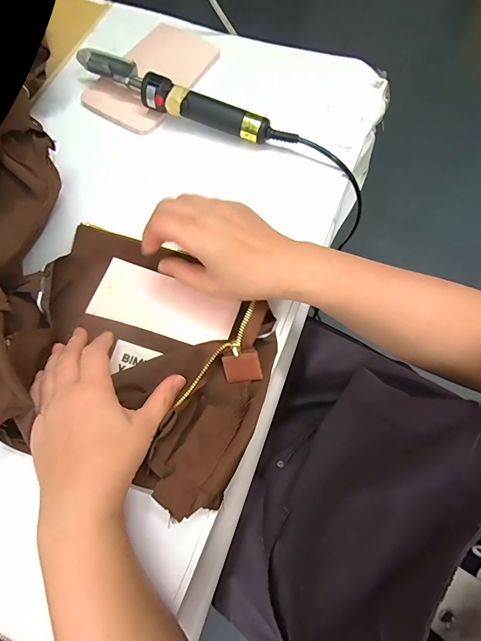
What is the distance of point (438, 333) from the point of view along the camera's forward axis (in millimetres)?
293

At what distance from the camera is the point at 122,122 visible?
446 millimetres

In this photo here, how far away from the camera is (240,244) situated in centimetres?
28.3

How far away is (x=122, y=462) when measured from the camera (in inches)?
9.97

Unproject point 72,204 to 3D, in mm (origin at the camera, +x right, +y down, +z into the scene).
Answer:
(-208, -143, 433)

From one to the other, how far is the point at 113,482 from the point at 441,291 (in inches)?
11.96

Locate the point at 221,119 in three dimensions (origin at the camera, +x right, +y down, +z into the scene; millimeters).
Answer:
(-23, -241, 422)

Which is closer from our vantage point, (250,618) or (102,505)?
(102,505)

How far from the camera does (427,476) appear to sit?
0.735 feet

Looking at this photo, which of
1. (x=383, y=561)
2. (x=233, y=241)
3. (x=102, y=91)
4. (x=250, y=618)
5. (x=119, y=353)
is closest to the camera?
(x=383, y=561)

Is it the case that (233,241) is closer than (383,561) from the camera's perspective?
No

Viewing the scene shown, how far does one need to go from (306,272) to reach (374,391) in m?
0.123

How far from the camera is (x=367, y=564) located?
220 mm

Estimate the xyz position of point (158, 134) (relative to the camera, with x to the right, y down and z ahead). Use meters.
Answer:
(-0.104, -0.237, 0.447)

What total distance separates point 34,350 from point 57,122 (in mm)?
315

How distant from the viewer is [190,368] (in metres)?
0.338

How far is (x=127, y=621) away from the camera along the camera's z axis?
22.1 cm

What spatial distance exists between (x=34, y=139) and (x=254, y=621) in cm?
59.8

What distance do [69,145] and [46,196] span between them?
12.4 centimetres

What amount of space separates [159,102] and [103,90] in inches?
3.94

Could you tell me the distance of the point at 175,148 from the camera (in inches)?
17.74

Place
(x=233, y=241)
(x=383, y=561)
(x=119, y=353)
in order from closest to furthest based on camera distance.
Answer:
(x=383, y=561) → (x=233, y=241) → (x=119, y=353)

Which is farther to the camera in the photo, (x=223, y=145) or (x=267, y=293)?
(x=223, y=145)
